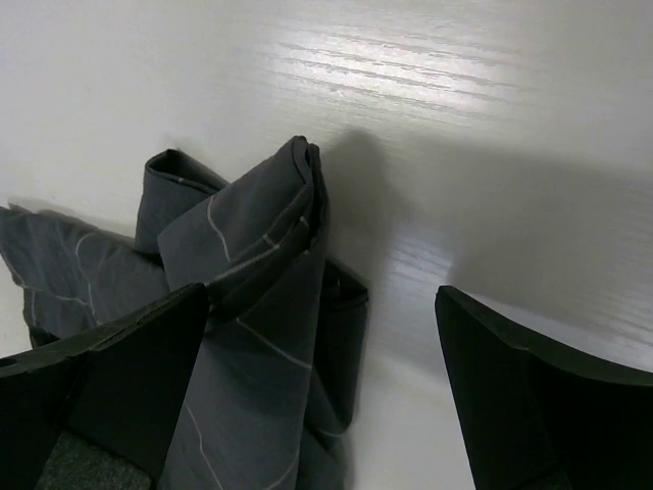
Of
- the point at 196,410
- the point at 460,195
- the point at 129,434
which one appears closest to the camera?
the point at 129,434

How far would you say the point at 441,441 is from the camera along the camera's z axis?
0.18 m

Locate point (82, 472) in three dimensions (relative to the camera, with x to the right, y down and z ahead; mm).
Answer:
(-51, 46, 79)

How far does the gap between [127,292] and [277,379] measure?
119mm

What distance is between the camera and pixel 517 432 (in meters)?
0.08

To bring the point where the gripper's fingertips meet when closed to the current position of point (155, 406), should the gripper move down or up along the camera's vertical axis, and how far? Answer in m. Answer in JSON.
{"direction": "down", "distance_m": 0.026}

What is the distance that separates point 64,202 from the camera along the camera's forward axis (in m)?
0.25

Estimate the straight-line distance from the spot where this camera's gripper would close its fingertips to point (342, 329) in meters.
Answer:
0.03

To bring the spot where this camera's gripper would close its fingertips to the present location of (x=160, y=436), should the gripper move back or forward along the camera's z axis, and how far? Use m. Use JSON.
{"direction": "back", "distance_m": 0.038}

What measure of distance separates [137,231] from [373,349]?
0.14 meters

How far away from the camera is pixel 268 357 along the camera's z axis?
14.3 centimetres

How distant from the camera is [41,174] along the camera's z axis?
0.25m

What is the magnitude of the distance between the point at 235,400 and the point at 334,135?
0.358 feet

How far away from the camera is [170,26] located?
167 mm

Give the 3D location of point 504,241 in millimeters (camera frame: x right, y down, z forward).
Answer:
(58, 0, 138)

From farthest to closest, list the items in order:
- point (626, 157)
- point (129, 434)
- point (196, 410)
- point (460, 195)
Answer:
point (196, 410), point (460, 195), point (626, 157), point (129, 434)

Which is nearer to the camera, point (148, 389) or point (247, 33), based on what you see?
point (148, 389)

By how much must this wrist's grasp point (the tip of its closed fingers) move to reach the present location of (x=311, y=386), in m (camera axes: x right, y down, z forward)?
(-0.005, 0.045, 0.027)

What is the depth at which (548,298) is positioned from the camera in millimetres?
138

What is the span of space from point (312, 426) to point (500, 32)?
0.18m

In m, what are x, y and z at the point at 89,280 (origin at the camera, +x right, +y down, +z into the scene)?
(-0.150, 0.023, 0.241)

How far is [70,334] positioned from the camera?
0.29m

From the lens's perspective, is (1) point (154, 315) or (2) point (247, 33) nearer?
(1) point (154, 315)

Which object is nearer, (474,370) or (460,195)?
(474,370)

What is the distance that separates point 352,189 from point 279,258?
4.5 centimetres

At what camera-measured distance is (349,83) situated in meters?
0.14

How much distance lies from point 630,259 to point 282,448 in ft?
0.47
